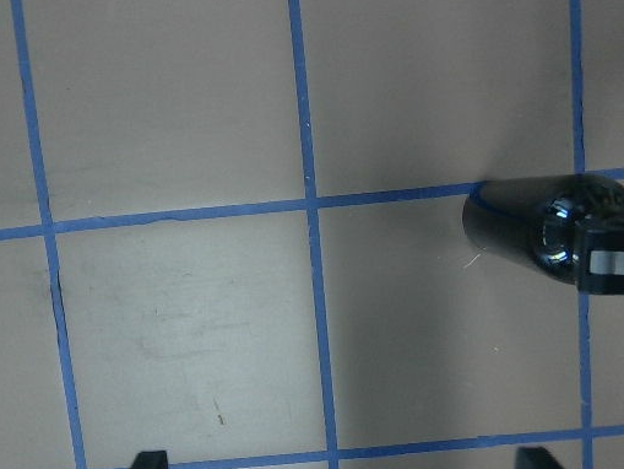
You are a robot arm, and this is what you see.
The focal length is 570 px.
Input: What's the depth of the spot at pixel 302,42 in this frame? Report lengths in meters. Roughly is fine.
Output: 0.50 meters
Input: Check: the spot at pixel 125,452 nearer than 0.23 meters to camera? Answer yes or no.
Output: no
Input: How far back from the lens is the spot at pixel 74,222? Report lengths in meters. Roughly is fine.
Output: 0.51 meters
